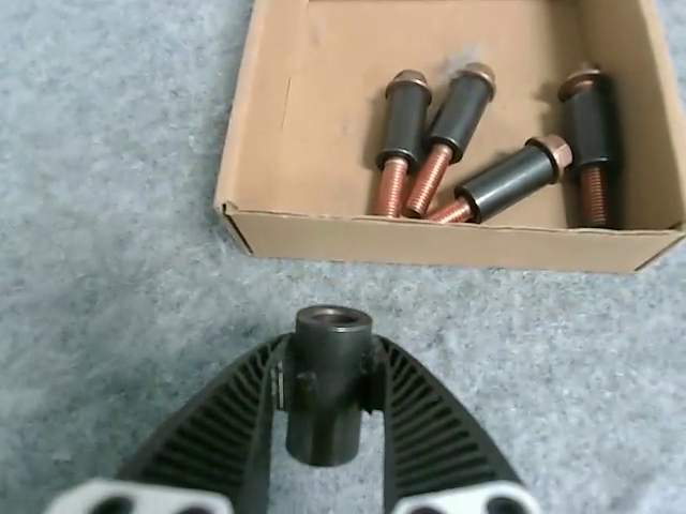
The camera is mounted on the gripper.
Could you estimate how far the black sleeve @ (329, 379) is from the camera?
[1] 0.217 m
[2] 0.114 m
[2] 0.114 m
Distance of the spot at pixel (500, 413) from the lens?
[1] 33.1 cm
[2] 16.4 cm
[2] 16.4 cm
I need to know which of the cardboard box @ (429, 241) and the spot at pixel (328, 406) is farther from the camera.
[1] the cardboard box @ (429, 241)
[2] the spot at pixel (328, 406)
[1] the cardboard box @ (429, 241)
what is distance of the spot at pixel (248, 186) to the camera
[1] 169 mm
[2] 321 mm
[1] 169 mm
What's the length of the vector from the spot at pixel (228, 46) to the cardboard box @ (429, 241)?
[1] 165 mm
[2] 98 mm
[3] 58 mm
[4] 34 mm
[1] 165 mm
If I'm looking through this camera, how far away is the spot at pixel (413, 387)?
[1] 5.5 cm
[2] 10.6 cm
[2] 10.6 cm
